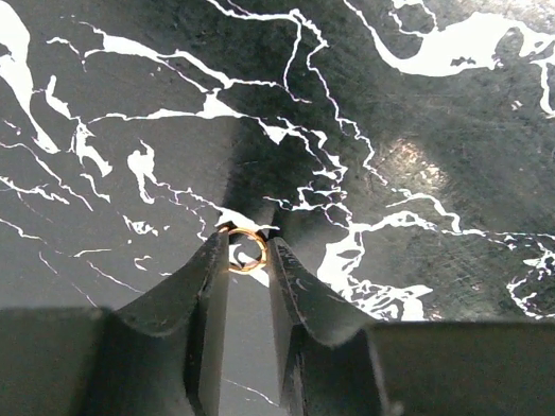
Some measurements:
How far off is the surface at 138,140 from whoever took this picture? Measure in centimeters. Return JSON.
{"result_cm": 13.4}

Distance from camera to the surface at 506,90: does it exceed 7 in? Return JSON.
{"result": false}

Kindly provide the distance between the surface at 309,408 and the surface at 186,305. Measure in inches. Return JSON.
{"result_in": 1.3}

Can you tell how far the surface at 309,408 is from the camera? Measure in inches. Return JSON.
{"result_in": 2.6}

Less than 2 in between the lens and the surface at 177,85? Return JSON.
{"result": false}

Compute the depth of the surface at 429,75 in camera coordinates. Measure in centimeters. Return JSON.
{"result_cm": 11.6}

